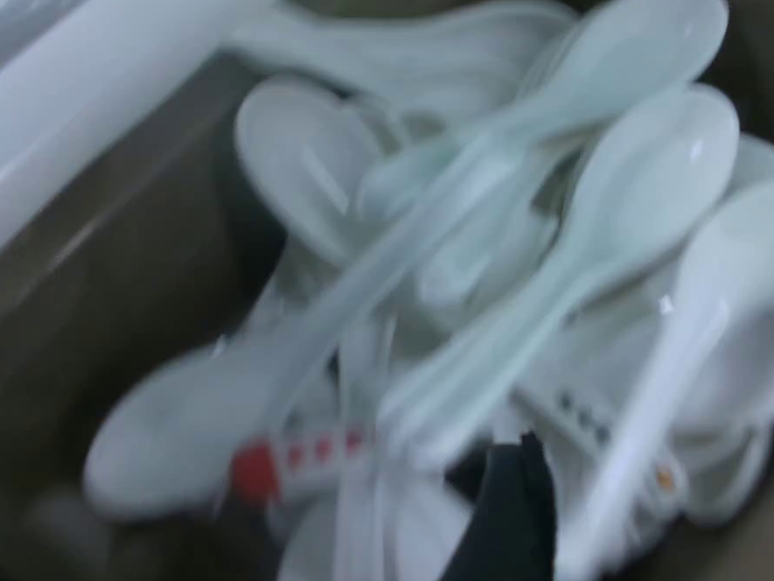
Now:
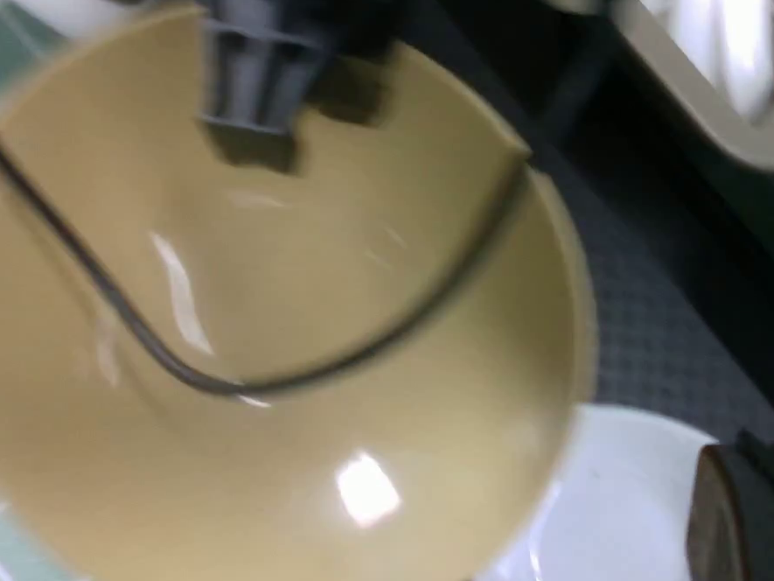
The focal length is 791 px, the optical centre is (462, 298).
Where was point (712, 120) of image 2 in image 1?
out of view
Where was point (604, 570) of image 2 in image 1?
out of view
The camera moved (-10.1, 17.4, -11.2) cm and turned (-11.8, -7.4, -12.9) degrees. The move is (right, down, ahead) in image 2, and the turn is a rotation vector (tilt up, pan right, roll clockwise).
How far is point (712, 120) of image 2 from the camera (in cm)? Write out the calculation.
Match in image 1: out of view, so can't triangulate
Estimated depth ~ 30.3 cm
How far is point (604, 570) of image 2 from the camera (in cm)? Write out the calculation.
Match in image 1: out of view, so can't triangulate
Estimated depth ~ 35.9 cm
